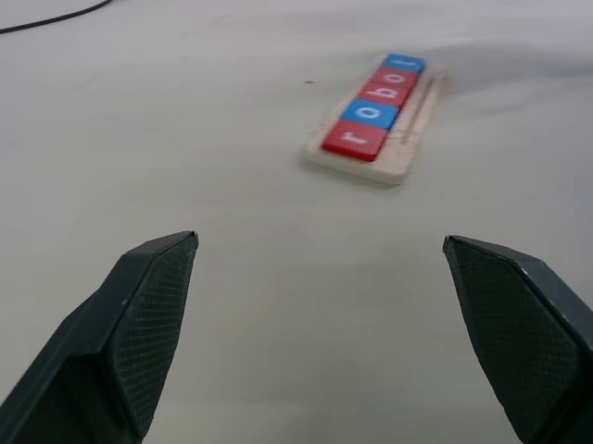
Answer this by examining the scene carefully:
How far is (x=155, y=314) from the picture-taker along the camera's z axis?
0.07 m

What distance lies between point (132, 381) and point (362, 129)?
0.663ft

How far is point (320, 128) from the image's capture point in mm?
236

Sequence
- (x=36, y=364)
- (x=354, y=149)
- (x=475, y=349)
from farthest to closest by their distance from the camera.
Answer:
(x=354, y=149)
(x=475, y=349)
(x=36, y=364)

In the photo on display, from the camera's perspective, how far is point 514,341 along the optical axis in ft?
0.23

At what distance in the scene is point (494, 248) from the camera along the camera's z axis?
0.08 m

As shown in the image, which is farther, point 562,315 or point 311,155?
point 311,155

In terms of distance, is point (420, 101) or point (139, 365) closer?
point (139, 365)

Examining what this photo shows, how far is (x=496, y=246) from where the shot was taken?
0.274 feet

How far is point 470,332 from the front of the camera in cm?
9.0

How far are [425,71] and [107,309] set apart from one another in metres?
0.32

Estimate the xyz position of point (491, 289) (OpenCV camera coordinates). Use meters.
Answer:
(0.042, 0.014, 0.079)

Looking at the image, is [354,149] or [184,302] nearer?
[184,302]

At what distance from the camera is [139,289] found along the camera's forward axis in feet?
0.21

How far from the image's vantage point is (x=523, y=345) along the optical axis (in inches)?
2.70

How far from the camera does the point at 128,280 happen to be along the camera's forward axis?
6.7 centimetres

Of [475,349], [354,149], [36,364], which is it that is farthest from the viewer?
[354,149]

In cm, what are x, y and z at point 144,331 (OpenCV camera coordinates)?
(-2.8, 2.0, 6.7)

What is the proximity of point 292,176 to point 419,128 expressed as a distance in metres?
0.10

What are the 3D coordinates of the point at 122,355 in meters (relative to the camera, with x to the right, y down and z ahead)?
(-0.029, 0.022, 0.060)
